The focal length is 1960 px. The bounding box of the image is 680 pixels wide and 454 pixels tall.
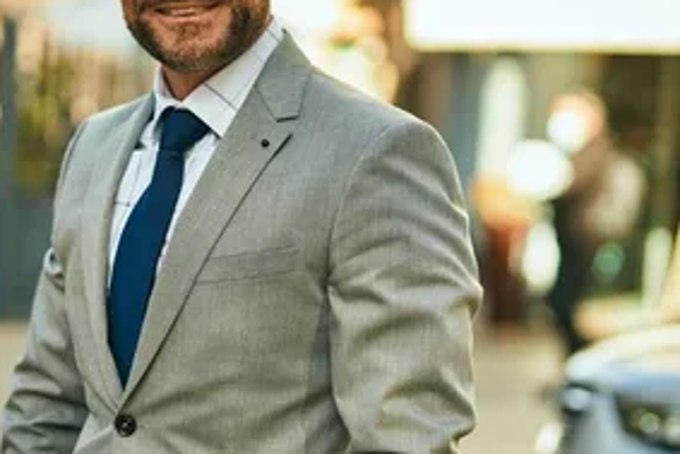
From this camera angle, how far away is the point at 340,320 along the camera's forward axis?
2.31 meters

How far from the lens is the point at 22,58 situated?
15.0 metres

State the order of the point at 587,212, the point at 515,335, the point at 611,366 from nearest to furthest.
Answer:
the point at 611,366, the point at 587,212, the point at 515,335

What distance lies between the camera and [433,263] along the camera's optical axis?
7.64 feet

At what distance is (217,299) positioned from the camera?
2331 millimetres

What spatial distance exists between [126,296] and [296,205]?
0.26 m

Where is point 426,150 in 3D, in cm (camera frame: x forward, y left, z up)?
(237, -10, 9)

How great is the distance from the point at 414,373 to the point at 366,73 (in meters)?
24.4

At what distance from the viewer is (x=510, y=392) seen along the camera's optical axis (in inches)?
465

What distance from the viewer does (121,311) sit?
2.45 m

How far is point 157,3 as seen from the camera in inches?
96.1

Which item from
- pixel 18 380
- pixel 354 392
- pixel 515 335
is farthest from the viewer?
pixel 515 335

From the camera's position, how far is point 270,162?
238 centimetres

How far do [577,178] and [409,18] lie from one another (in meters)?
5.51

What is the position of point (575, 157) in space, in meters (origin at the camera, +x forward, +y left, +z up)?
(12.09, -1.45, 0.43)

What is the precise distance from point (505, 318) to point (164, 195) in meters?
13.3

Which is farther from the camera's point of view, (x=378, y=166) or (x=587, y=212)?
(x=587, y=212)

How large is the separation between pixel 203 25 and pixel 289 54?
0.15 m

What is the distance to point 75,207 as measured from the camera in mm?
2643

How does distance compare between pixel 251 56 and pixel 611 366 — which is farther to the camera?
pixel 611 366

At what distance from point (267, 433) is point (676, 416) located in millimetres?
3161

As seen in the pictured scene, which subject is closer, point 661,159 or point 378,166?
point 378,166

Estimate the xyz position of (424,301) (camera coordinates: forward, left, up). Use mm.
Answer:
(2307, -99, -88)
